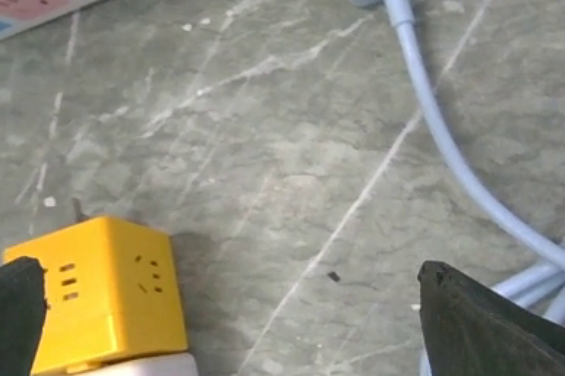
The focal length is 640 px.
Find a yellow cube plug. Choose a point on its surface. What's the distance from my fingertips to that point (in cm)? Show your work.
Where the fingertips would meet: pixel (228, 271), depth: about 14.9 cm
Yellow cube plug: pixel (114, 322), depth: about 26.0 cm
Forward = object depth - fingertip depth = 26.0 - 14.9 = 11.1 cm
Right of the fingertips: about -5.1 cm
Down from the fingertips: about 3.5 cm
Distance = sqrt(forward^2 + right^2 + down^2) = sqrt(11.1^2 + (-5.1)^2 + 3.5^2) = 12.7 cm
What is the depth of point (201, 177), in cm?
32.3
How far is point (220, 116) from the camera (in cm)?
32.2
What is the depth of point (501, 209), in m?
0.25
